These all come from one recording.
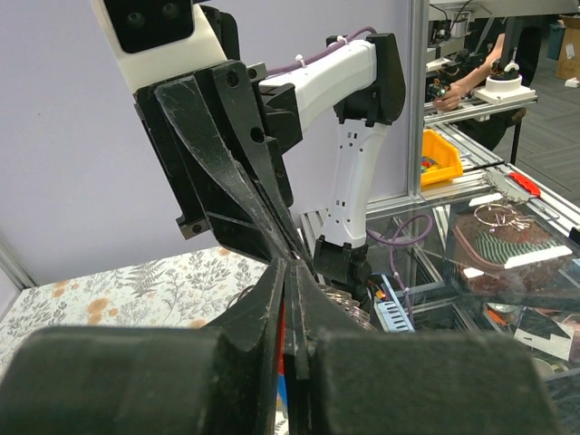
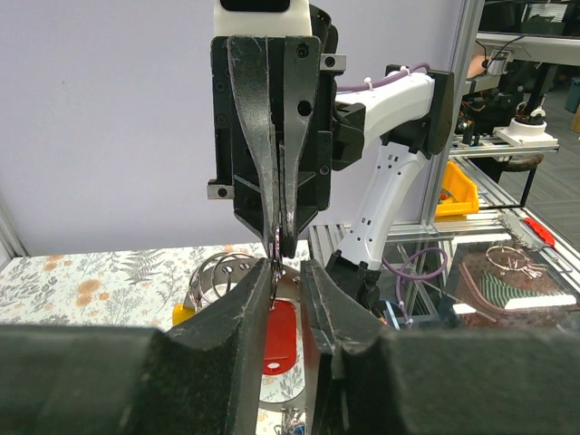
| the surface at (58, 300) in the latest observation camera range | 71 centimeters |
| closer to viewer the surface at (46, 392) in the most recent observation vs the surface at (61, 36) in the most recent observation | the surface at (46, 392) in the most recent observation |
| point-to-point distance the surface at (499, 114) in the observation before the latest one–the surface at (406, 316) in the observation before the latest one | 112 centimeters |
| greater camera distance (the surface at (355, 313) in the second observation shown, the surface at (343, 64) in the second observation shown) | the surface at (343, 64) in the second observation shown |
